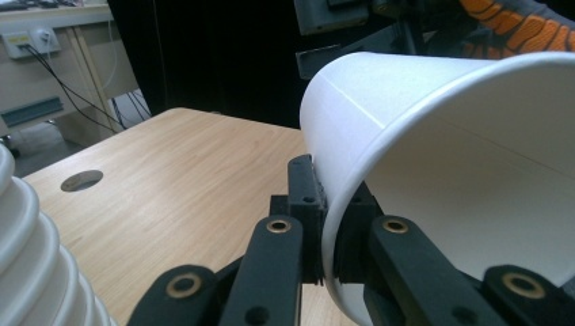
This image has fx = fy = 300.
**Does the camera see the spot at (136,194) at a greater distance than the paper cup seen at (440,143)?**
Yes.

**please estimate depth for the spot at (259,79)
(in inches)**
It's roughly 48 inches from the lens.

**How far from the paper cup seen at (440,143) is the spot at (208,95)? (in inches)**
roughly 55 inches

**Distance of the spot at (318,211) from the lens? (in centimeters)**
About 8 centimeters.

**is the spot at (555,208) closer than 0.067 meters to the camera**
No.

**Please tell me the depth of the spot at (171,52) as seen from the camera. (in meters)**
Its depth is about 1.31 meters.

